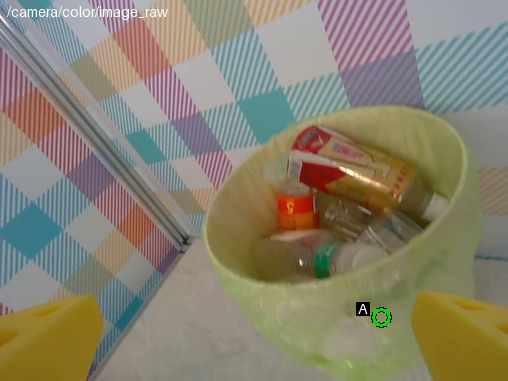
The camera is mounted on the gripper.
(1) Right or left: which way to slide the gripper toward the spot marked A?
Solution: Hmm, right.
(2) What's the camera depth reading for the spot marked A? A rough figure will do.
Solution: The spot marked A sits about 233 millimetres away.
